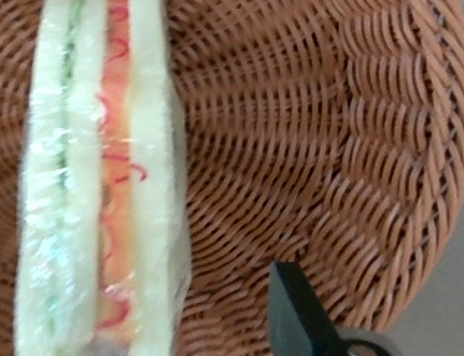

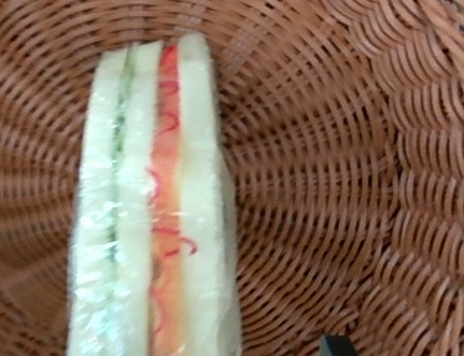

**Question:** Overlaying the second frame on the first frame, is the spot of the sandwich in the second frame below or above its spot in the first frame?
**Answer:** Below.

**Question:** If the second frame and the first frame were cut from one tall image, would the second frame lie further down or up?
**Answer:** Up.

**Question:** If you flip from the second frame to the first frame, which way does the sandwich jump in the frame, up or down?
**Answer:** Up.

